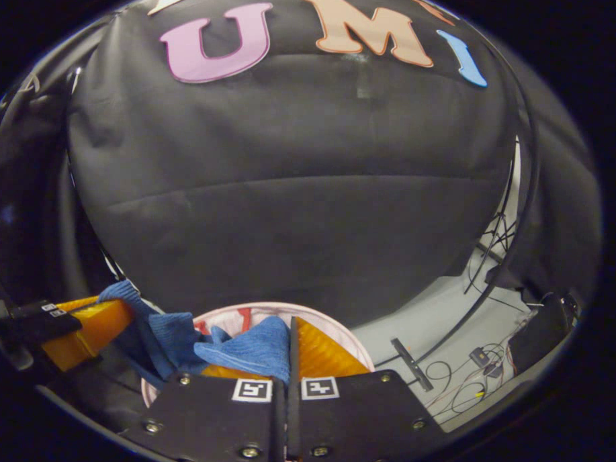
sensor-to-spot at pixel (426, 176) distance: 511 mm
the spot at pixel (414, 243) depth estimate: 650 mm
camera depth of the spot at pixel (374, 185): 501 mm
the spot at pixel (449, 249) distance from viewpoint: 736 mm
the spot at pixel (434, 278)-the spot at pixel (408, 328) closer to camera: the spot at pixel (434, 278)
